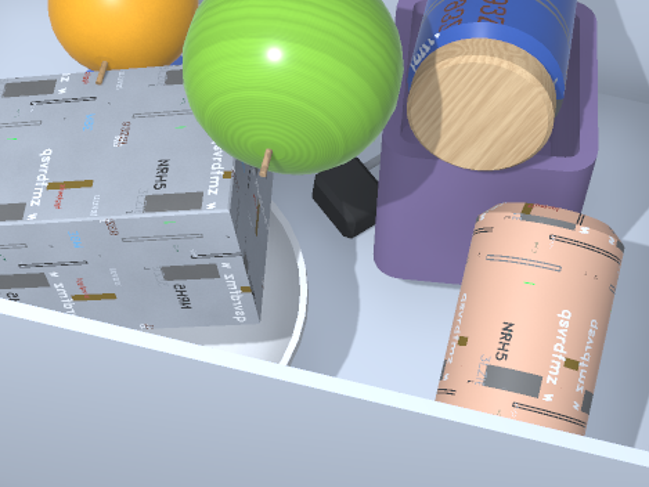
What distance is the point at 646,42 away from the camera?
2.230 ft

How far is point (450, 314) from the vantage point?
65.1cm

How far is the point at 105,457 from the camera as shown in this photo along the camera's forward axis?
1.610 feet

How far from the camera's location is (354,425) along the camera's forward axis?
411 mm

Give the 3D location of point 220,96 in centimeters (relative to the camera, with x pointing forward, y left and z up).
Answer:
(45.4, 3.5, 5.0)

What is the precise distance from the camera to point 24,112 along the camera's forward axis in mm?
524

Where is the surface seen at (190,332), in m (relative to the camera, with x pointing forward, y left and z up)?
(0.613, 0.062, -0.041)

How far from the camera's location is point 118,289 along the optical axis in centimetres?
51.3

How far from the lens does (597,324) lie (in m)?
0.532

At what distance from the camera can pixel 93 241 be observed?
1.611 feet

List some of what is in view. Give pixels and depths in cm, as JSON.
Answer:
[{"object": "charger", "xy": [349, 195], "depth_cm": 65.3}, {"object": "box", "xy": [83, 201], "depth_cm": 48.8}, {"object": "jar", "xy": [493, 47], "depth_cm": 51.2}]

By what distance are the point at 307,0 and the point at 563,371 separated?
0.590ft
